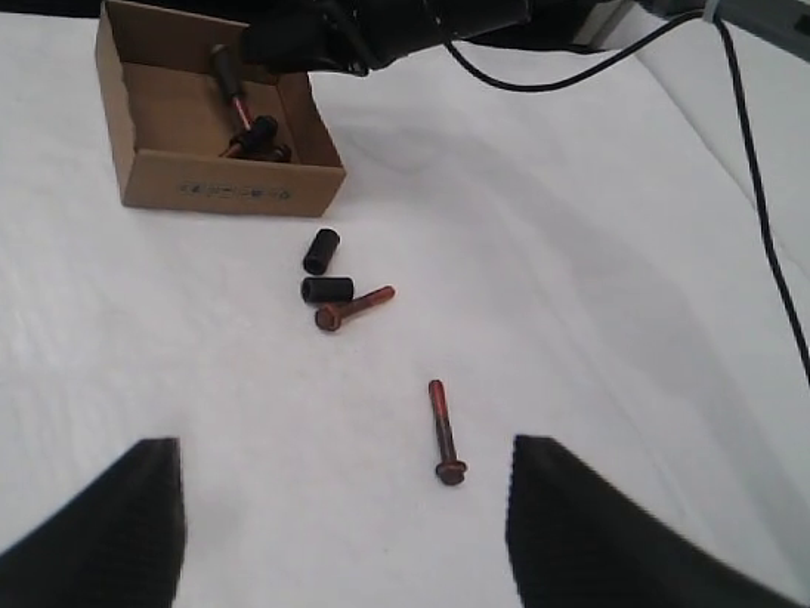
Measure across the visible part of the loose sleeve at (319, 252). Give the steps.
Physical size: about 3.8 cm
Edge pixels: (309, 274), (332, 229)
Size in the image = sqrt((332 - 309)^2 + (274 - 229)^2) = 51 px
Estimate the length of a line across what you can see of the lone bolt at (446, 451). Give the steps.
Physical size: about 6.8 cm
Edge pixels: (428, 390), (456, 485)
Size in the image = sqrt((456 - 428)^2 + (485 - 390)^2) = 99 px
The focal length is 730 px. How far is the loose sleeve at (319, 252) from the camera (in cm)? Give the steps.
Distance = focal length * physical size / size in the image = 730 * 3.8 / 51 = 54.4 cm
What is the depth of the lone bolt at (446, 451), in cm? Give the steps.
Distance = focal length * physical size / size in the image = 730 * 6.8 / 99 = 50.1 cm
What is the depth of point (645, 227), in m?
0.737
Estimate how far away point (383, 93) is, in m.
0.686
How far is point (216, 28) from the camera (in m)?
0.563
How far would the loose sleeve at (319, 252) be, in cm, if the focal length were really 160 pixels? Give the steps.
Distance = focal length * physical size / size in the image = 160 * 3.8 / 51 = 11.9 cm
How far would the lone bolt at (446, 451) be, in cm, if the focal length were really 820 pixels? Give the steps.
Distance = focal length * physical size / size in the image = 820 * 6.8 / 99 = 56.3 cm
